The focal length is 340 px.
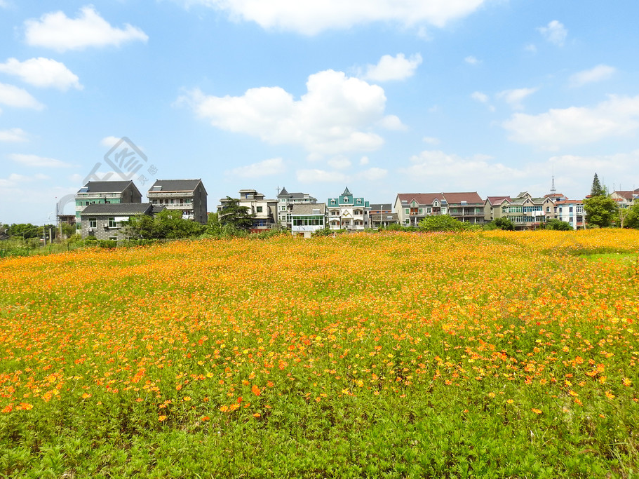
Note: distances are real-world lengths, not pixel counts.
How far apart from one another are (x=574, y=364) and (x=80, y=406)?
8131 mm

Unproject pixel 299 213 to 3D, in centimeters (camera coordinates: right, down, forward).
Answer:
(-411, -544, 7198)

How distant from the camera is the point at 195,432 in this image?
5044 mm

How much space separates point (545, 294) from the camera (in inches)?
379

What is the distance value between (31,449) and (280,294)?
24.6 ft

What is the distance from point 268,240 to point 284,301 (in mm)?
20810

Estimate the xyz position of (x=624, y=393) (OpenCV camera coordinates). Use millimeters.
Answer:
(4438, 2247, 4851)

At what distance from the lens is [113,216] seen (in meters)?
61.0

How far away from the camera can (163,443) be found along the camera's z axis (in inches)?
182

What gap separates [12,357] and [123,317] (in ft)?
9.20

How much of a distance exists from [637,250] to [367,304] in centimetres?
1865

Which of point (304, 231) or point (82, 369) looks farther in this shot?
point (304, 231)

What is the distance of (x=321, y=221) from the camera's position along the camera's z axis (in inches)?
2820

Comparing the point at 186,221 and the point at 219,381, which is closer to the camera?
the point at 219,381

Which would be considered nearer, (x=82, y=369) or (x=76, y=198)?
(x=82, y=369)

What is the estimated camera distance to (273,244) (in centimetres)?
2744

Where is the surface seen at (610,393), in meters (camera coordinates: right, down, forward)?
(4.23, 2.24, 4.86)

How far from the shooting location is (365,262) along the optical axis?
17.3 metres

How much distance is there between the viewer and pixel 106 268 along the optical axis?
61.8ft

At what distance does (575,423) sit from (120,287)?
14938mm

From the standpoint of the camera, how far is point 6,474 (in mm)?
4324

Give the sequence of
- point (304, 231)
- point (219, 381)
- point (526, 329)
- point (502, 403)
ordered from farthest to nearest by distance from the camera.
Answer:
1. point (304, 231)
2. point (526, 329)
3. point (219, 381)
4. point (502, 403)

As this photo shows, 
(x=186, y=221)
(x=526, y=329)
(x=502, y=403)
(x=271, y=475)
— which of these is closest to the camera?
(x=271, y=475)
